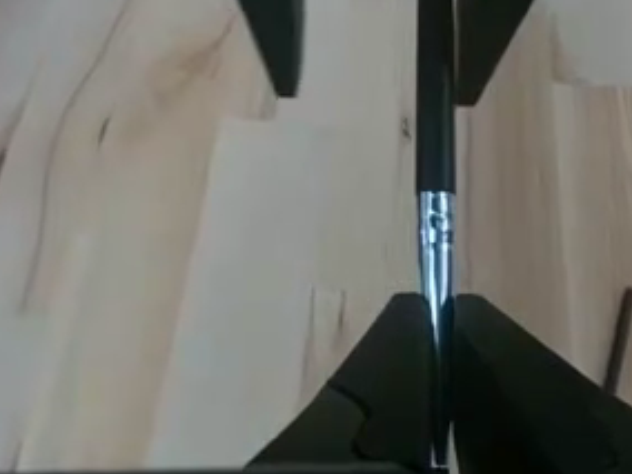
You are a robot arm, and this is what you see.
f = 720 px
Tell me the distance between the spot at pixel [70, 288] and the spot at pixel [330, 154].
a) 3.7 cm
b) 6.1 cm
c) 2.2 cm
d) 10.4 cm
d
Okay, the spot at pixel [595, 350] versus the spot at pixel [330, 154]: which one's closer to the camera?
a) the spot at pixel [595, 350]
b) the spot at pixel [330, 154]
a
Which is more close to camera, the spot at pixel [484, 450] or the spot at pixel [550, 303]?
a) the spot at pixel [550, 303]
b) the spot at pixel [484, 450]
b
